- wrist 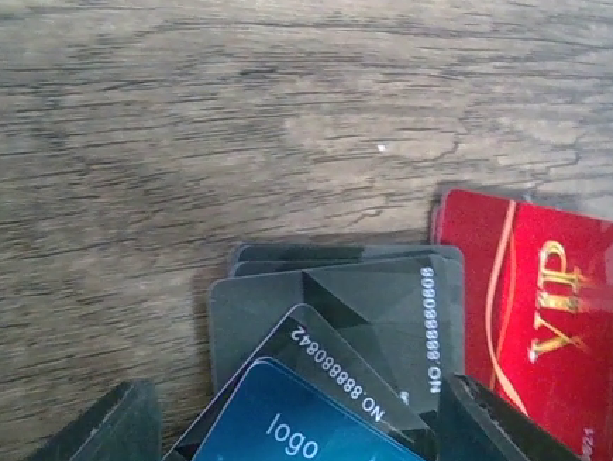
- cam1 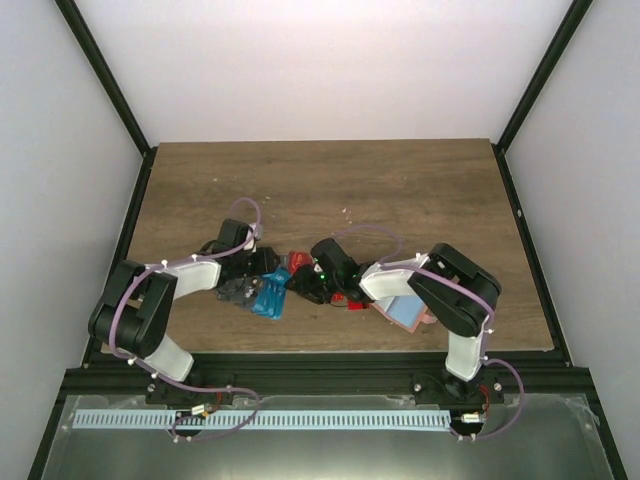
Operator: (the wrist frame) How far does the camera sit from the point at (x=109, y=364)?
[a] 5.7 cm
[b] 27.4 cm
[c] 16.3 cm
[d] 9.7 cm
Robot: [d] 9.7 cm
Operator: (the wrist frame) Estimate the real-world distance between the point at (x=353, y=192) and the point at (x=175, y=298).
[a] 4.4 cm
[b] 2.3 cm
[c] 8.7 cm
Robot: [a] 4.4 cm
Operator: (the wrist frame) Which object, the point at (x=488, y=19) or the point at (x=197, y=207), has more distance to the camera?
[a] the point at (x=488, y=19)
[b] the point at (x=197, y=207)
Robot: [a] the point at (x=488, y=19)
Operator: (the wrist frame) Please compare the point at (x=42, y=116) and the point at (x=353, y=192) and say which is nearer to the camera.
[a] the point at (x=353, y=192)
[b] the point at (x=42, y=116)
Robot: [b] the point at (x=42, y=116)
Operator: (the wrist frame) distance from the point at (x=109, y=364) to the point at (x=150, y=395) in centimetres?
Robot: 0.9 cm.
